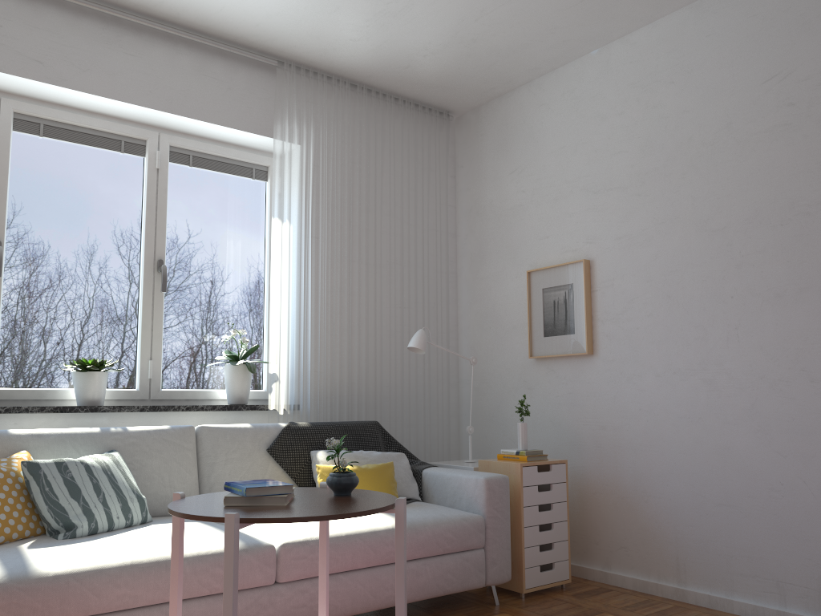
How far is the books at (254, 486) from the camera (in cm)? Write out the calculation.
Endpoints: (224, 489), (293, 486)
Physical size: about 18.9 cm
Apparent size = sqrt((293 - 224)^2 + (489 - 486)^2) = 69 px
Focal length: about 710 px
Depth = focal length * physical size / apparent size = 710 * 18.9 / 69 = 194.5 cm
